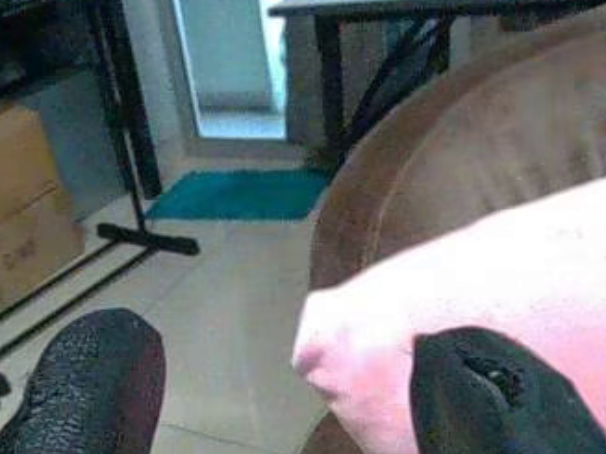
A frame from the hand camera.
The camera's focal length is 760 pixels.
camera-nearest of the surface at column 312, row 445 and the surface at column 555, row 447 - the surface at column 555, row 447
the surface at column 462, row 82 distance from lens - 82.3 cm
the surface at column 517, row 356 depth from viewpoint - 8.5 cm
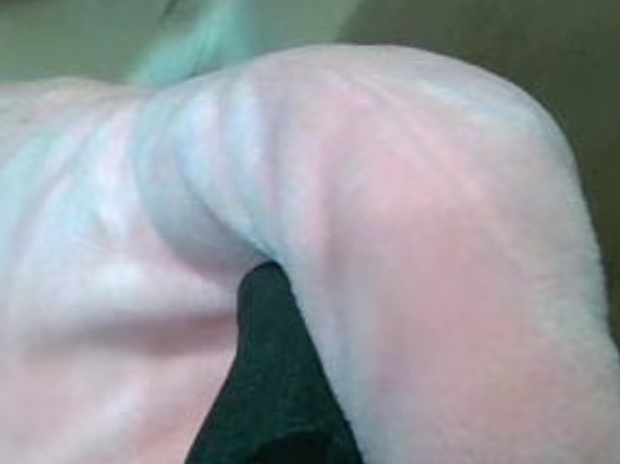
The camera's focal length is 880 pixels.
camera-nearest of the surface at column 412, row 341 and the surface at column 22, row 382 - the surface at column 412, row 341
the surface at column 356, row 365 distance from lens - 6.2 cm
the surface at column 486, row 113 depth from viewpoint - 6.8 cm
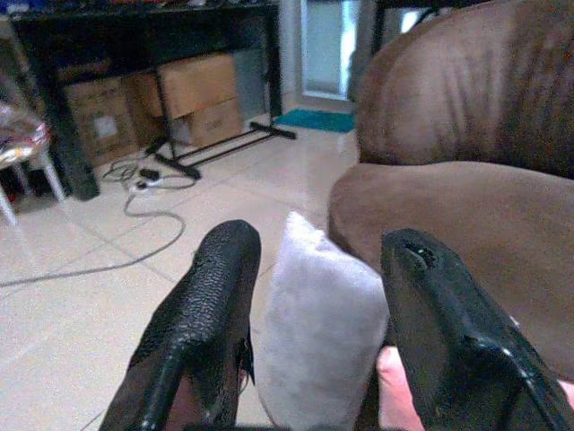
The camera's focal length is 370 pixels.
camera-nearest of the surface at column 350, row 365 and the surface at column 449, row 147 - the surface at column 350, row 365
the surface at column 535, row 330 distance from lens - 44.6 cm
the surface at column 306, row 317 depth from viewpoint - 57.2 cm
